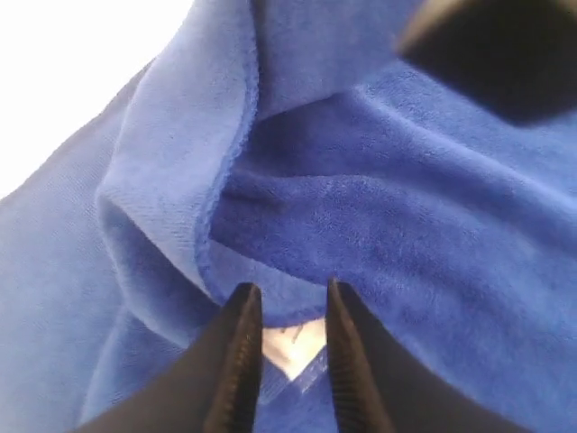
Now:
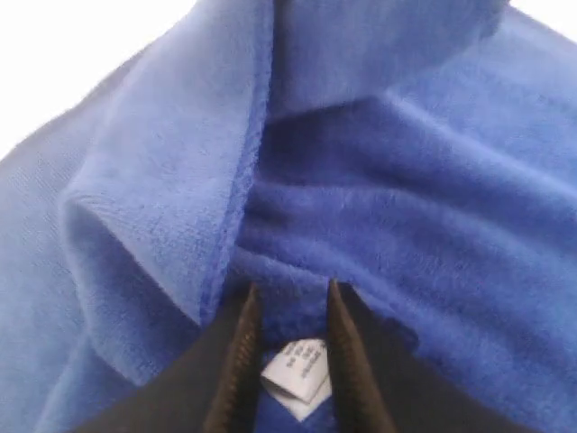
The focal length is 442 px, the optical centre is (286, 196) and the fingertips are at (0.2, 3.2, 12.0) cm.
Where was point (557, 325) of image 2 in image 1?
[495, 280]
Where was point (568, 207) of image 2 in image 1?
[505, 185]
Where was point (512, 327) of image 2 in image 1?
[460, 283]
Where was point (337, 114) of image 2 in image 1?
[318, 113]
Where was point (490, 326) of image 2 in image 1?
[443, 283]
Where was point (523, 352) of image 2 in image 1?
[468, 302]
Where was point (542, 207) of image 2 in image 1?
[485, 185]
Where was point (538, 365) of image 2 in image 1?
[481, 312]
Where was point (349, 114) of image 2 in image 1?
[328, 112]
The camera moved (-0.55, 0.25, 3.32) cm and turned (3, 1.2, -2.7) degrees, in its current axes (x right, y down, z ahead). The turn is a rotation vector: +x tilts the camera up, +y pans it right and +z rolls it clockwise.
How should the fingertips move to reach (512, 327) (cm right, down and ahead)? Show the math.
In image 1: (460, 283)
Lens distortion: small
With the camera's turn undone = (460, 283) rotated by (-3, -1.2, 2.7) degrees = (447, 314)
Shift in x = 447 - 512 = -65 px
Pixels from centre = 447 - 286 = 161 px
Depth = (focal length * move right - pixels from centre * move ahead) / shift = (442 * (-0.55) - 161 * 3.32) / (-65) = (-243.1 - 534.52) / (-65) = -777.62 / (-65) = 12.0 cm
Right of the camera = (x - centre x) * depth / focal length = (512 - 286) * 12.0 / 442 = 6.1 cm
Down from the camera = (y - centre y) * depth / focal length = (327 - 196) * 12.0 / 442 = 3.6 cm
From the fingertips = (right, down, depth) - fingertips = (6.1, 3.6, 12.0) - (0.2, 3.2, 12.0) = (5.9, 0.4, 0.0) cm
If I closed now, would that point be between the fingertips? no
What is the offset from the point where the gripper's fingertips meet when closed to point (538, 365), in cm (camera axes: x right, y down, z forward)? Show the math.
In image 1: (481, 312)
Lens distortion: small
With the camera's turn undone = (481, 312) rotated by (-3, -1.2, 2.7) degrees = (467, 345)
Shift in x = 467 - 538 = -71 px
Pixels from centre = 467 - 286 = 181 px
Depth = (focal length * move right - pixels from centre * move ahead) / shift = (442 * (-0.55) - 181 * 3.32) / (-71) = (-243.1 - 600.92) / (-71) = -844.02 / (-71) = 11.9 cm
Right of the camera = (x - centre x) * depth / focal length = (538 - 286) * 11.9 / 442 = 6.8 cm
Down from the camera = (y - centre y) * depth / focal length = (365 - 196) * 11.9 / 442 = 4.6 cm
From the fingertips = (right, down, depth) - fingertips = (6.8, 4.6, 11.9) - (0.2, 3.2, 12.0) = (6.6, 1.4, -0.1) cm
If I closed now, would that point be between the fingertips? no
